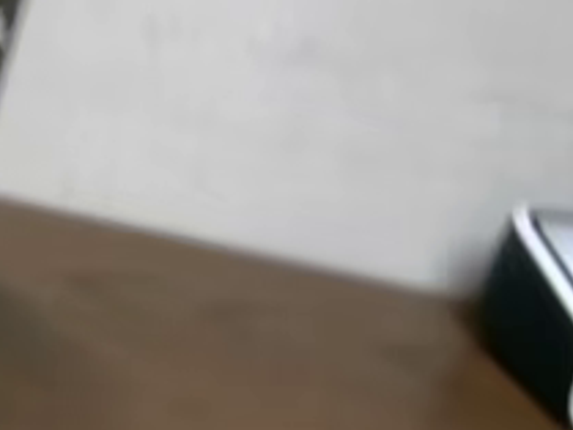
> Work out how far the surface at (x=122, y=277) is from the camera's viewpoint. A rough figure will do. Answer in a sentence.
The camera sees the surface at (x=122, y=277) at a depth of 56 centimetres.
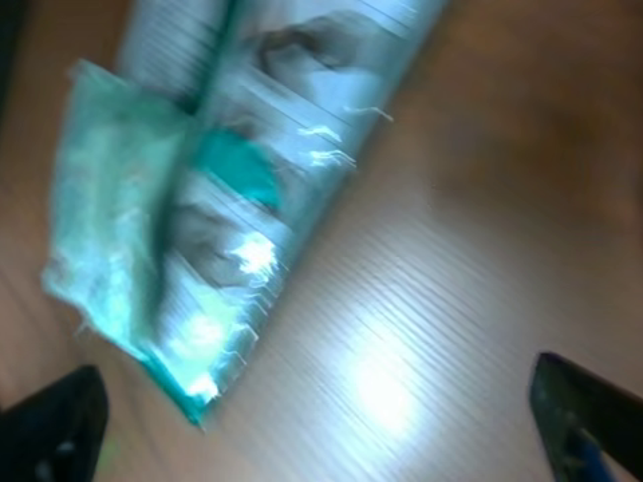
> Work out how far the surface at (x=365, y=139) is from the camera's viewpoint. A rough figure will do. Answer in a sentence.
The camera sees the surface at (x=365, y=139) at a depth of 17 centimetres.
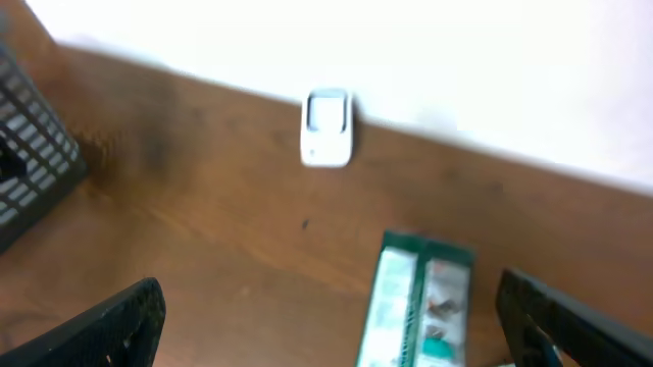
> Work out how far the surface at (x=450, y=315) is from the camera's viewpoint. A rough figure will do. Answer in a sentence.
The camera sees the surface at (x=450, y=315) at a depth of 45 centimetres.
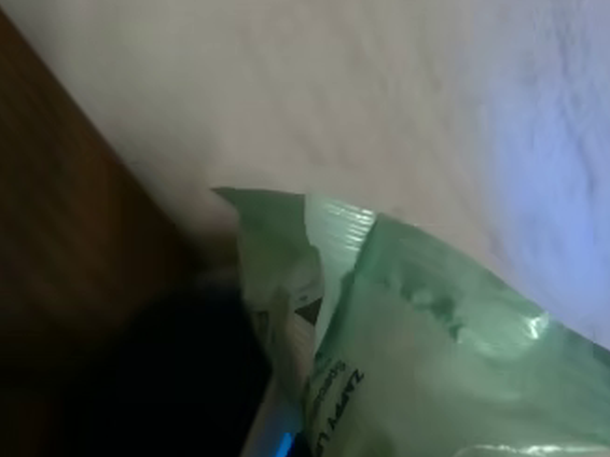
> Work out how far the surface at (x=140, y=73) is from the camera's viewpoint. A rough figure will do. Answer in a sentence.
The camera sees the surface at (x=140, y=73) at a depth of 18 centimetres.
